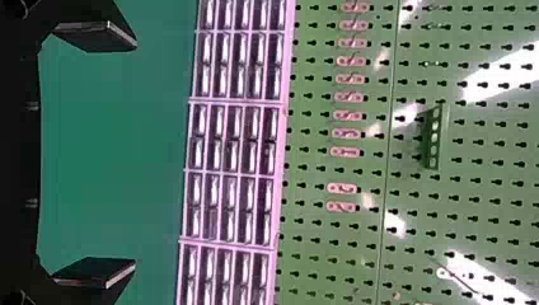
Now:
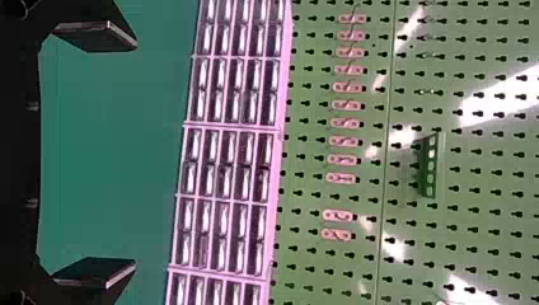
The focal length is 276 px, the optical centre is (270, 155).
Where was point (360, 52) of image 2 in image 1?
[364, 25]
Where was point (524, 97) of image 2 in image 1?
[530, 66]
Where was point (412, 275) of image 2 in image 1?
[414, 244]
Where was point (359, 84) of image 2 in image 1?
[363, 57]
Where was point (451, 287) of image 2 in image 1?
[452, 255]
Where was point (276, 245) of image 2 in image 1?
[282, 218]
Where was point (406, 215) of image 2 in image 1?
[409, 187]
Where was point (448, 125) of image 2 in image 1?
[452, 97]
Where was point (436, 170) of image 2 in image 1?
[439, 142]
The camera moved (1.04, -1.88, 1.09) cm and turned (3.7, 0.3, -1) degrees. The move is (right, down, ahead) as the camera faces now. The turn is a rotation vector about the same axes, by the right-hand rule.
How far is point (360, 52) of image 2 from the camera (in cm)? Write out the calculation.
In image 1: (364, 25)
Lens distortion: small
Without the rotation = (364, 25) rotated by (-3.7, -0.3, 1) degrees = (362, 48)
Parallax in y = 48 - 52 = -4 px, too small to triangulate
Estimated depth ≈ 75.5 cm
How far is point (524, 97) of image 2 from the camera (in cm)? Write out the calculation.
In image 1: (530, 66)
Lens distortion: small
Without the rotation = (530, 66) rotated by (-3.7, -0.3, 1) degrees = (524, 90)
Parallax in y = 90 - 97 = -7 px, too small to triangulate
Estimated depth ≈ 69.9 cm
